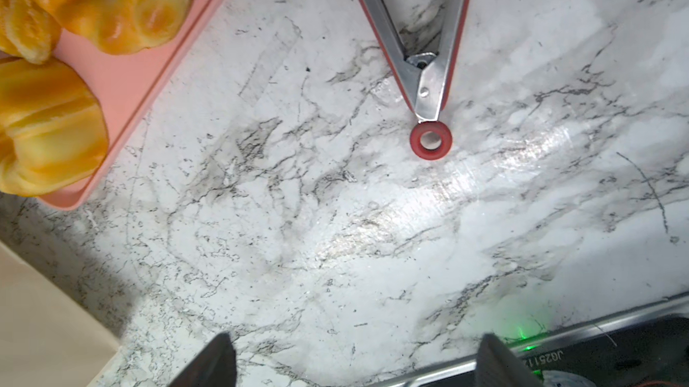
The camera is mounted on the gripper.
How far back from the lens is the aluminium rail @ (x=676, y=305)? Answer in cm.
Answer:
20.8
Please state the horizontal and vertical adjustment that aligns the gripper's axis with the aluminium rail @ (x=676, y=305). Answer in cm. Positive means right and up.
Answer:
+19.6, -8.0
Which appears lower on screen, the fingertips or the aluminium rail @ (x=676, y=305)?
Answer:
the fingertips
